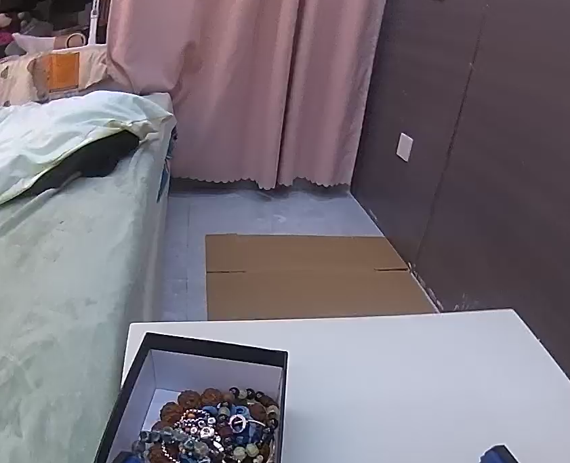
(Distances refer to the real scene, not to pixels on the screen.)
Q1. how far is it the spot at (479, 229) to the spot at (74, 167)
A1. 0.985 m.

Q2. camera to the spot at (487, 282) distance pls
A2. 1.007 m.

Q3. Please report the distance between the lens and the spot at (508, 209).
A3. 0.943 m.

